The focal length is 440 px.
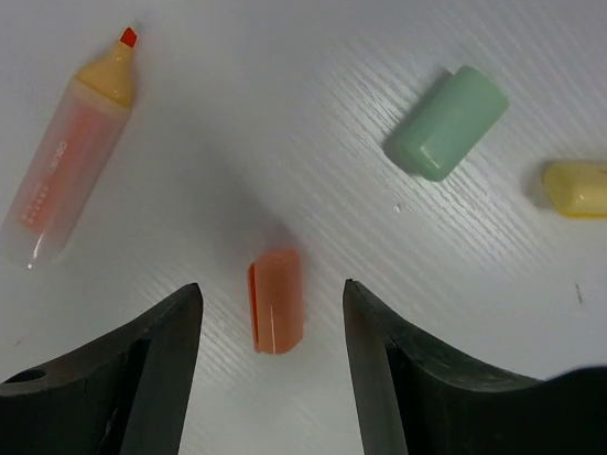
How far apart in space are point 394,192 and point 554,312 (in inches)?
3.63

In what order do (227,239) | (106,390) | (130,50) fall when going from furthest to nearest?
(227,239)
(130,50)
(106,390)

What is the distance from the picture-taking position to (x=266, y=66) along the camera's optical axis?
0.551 ft

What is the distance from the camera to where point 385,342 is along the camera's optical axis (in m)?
0.092

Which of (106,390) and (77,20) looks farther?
(77,20)

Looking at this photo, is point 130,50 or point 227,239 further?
point 227,239

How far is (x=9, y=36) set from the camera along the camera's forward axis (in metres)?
0.161

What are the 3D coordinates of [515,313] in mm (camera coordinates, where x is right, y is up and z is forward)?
(94, -38, 195)

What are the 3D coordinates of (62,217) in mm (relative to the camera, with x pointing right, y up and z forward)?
(-96, 4, 168)

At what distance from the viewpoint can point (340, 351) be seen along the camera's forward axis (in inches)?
7.72

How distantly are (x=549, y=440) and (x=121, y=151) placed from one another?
171 millimetres

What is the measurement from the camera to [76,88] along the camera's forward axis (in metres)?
0.158

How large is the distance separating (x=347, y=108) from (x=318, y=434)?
149 mm

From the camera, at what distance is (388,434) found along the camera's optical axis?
3.43 inches

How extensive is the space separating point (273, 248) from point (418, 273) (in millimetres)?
63

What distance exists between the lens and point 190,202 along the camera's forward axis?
17.8cm

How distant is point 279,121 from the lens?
0.567ft
